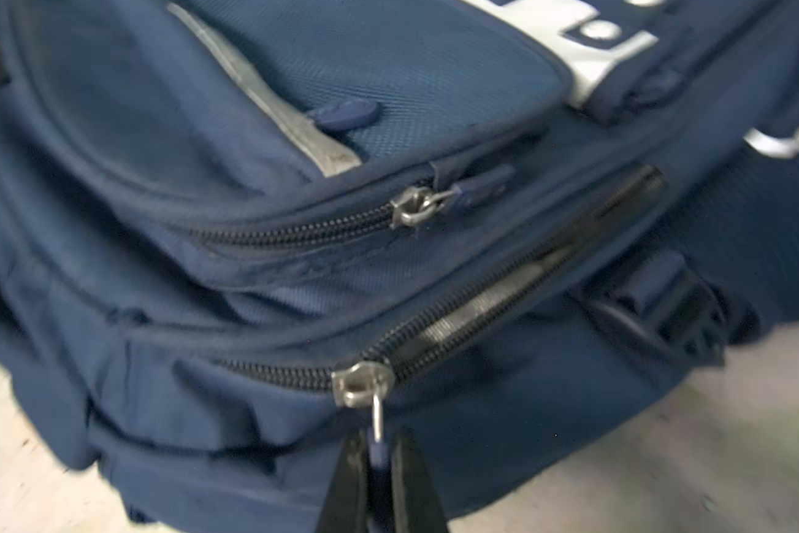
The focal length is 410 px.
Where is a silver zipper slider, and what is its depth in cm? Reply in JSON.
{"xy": [416, 206], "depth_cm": 11.1}
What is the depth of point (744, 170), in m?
0.153
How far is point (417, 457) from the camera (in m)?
0.083
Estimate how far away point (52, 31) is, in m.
0.169
